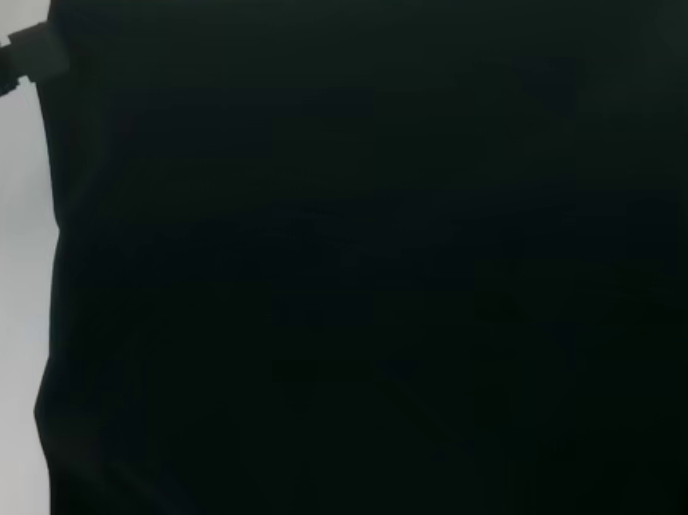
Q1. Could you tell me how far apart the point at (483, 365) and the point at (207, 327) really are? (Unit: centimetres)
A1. 11.3 cm

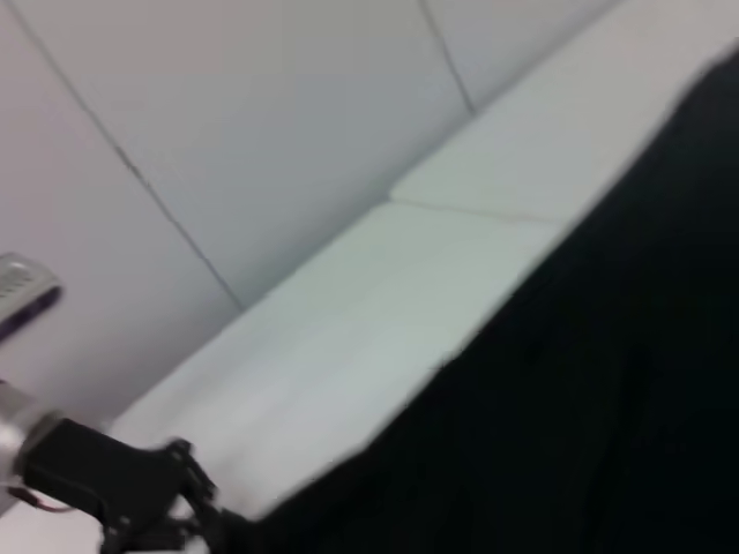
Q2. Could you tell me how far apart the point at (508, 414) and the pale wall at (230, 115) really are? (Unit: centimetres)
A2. 50.5 cm

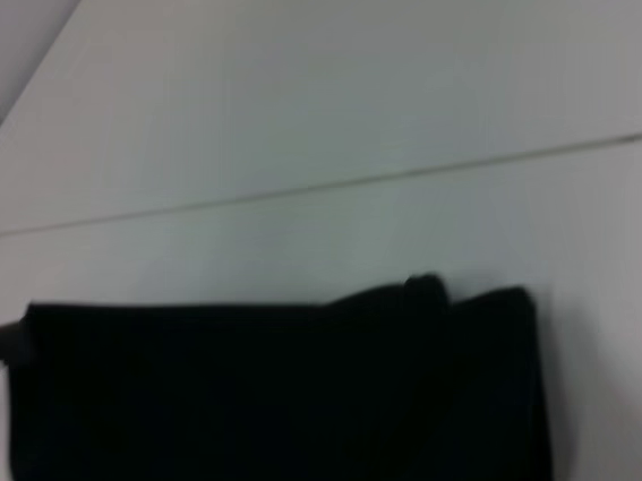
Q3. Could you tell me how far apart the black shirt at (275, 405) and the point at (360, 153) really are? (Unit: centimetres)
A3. 16.7 cm

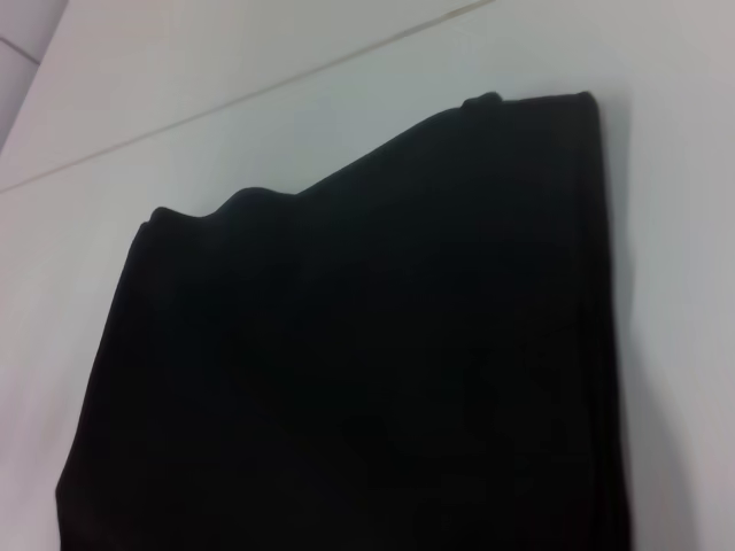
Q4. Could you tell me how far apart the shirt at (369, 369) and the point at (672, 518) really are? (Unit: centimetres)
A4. 11.8 cm

